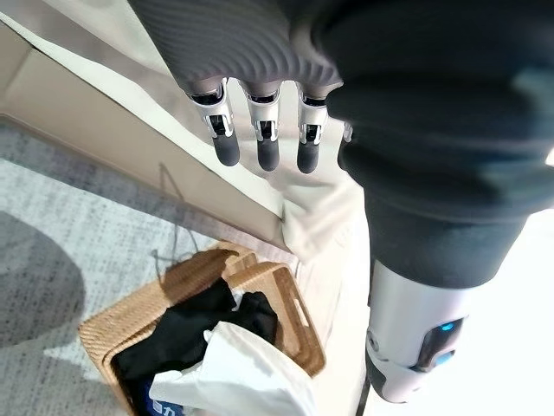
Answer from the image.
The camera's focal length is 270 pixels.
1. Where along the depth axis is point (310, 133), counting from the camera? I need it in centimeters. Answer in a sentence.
Looking through the camera, point (310, 133) is about 16.2 cm away.
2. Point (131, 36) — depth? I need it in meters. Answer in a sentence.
Along the camera's viewing axis, point (131, 36) is 0.209 m out.
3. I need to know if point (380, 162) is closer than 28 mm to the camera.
No.
